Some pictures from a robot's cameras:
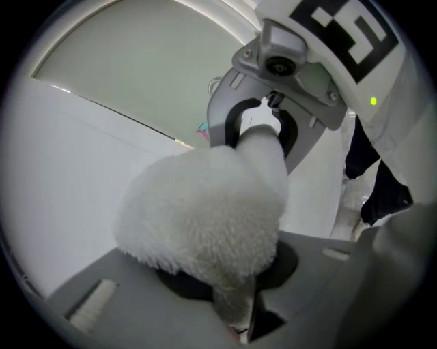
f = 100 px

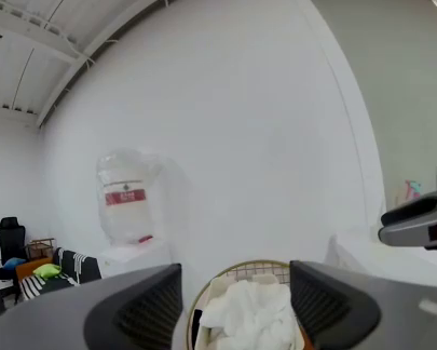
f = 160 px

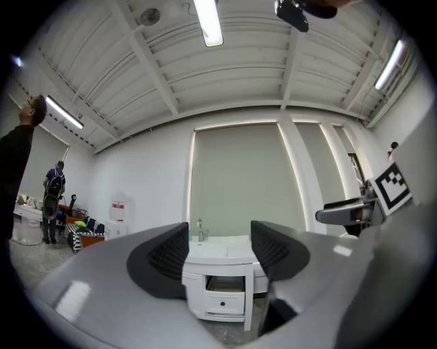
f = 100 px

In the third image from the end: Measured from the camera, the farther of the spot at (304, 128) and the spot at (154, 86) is the spot at (154, 86).
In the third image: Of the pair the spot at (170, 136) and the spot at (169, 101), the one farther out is the spot at (170, 136).
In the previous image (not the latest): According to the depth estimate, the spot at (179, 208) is 0.791m from the camera.
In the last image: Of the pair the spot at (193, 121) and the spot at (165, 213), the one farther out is the spot at (193, 121).
